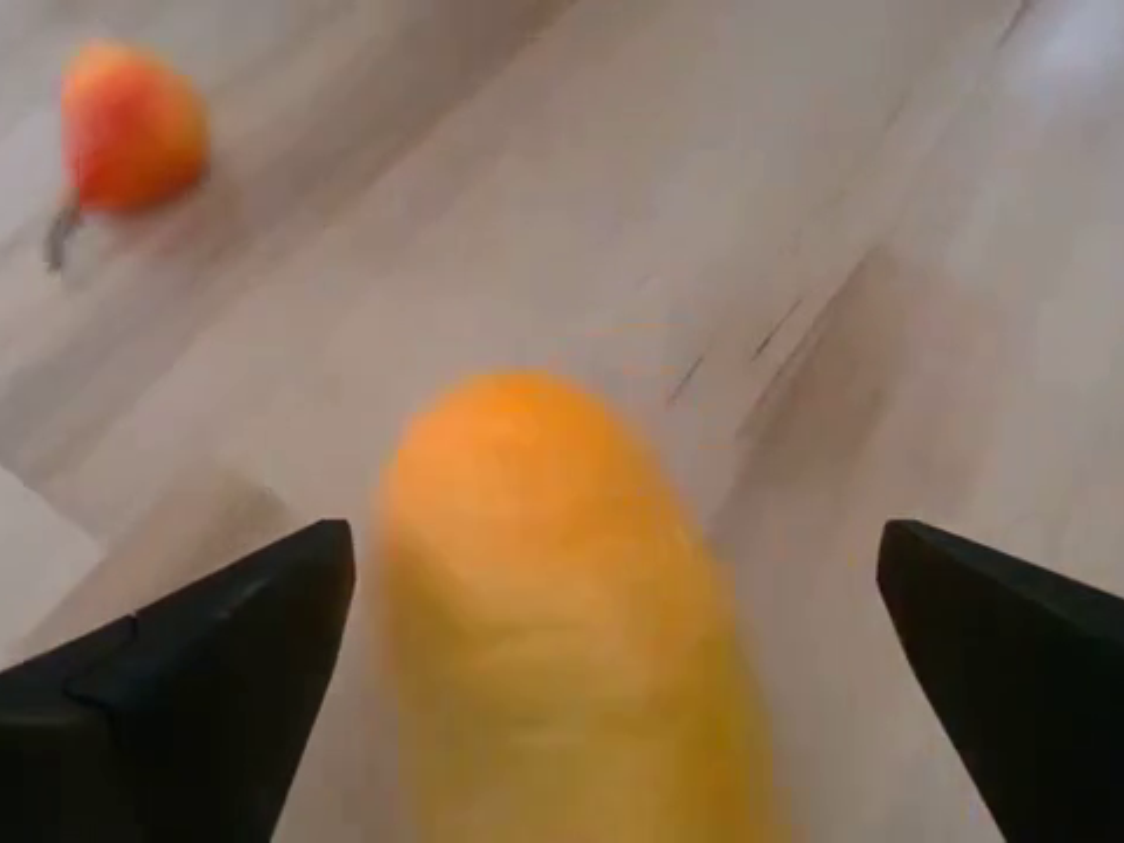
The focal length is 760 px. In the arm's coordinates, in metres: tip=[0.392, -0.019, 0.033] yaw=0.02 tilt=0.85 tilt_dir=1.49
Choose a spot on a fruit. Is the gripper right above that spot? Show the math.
Fruit: pixel (549, 612)
Going straight down, the gripper lands at: (609, 587)
Error right in the picture ≈ -0.009 m
Error up in the picture ≈ -0.004 m
Picture right, in the arm's axes = (cos(yaw), sin(yaw)) = (cos(0.02), sin(0.02)) = (1.000, 0.020)
Picture up, in the arm's axes = (-sin(yaw), cos(yaw)) = (-0.020, 1.000)
Move = error right * picture right + error up * picture up = -0.009 * (1.000, 0.020) + (-0.004) * (-0.020, 1.000) = (-0.009, -0.004) m
New position = tip + move = (0.392, -0.019) + (-0.009, -0.004) = (0.383, -0.023) m
Distance to move = sqrt((-0.009)^2 + (-0.004)^2) = 0.010 m
Lined up (within 0.02 m)? 0.010 < 0.02, so yes
